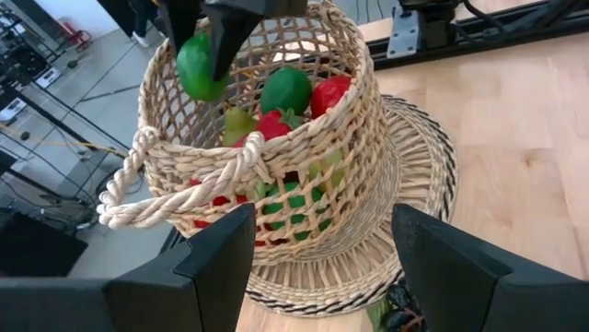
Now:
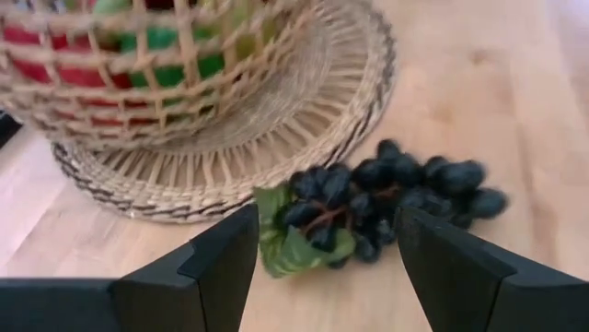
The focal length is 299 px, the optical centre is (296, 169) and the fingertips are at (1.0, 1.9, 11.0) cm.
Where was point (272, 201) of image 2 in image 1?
[378, 311]
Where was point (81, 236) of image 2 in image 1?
[247, 326]
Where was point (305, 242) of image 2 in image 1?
out of view
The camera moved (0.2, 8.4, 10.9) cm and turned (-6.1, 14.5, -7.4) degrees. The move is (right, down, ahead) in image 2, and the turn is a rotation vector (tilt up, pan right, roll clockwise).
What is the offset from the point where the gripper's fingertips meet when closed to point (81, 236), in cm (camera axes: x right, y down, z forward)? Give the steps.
Match in image 1: (247, 326)
Lens distortion: small
With the camera's turn undone = (247, 326) rotated by (6.1, -14.5, 7.4) degrees = (150, 286)
Parallax in x = 150 - 81 = 69 px
Pixels from centre = 150 - 296 = -146 px
Depth = (focal length * move right - pixels from centre * move ahead) / parallax = (299 * 0.2 - (-146) * 10.9) / 69 = (59.8 - (-1591.4)) / 69 = 1651.2 / 69 = 23.9 cm
Right of the camera ~ -17.4 cm
Down from the camera ~ 5.5 cm
From the fingertips = (right, down, depth) - fingertips = (-17.4, 5.5, 23.9) - (1.0, 1.9, 11.0) = (-18.4, 3.6, 12.9) cm
If I closed now, would that point be between the fingertips? no
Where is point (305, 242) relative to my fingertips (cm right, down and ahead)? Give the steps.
Match in image 1: out of view, so can't triangulate
Estimated depth ~ 16.1 cm
Right of the camera = (x - centre x) * depth / focal length = (305 - 296) * 16.1 / 299 = 0.5 cm
Down from the camera = (y - centre y) * depth / focal length = (242 - 169) * 16.1 / 299 = 3.9 cm
From the fingertips = (right, down, depth) - fingertips = (0.5, 3.9, 16.1) - (1.0, 1.9, 11.0) = (-0.5, 2.0, 5.1) cm
If I closed now, would that point be between the fingertips? no
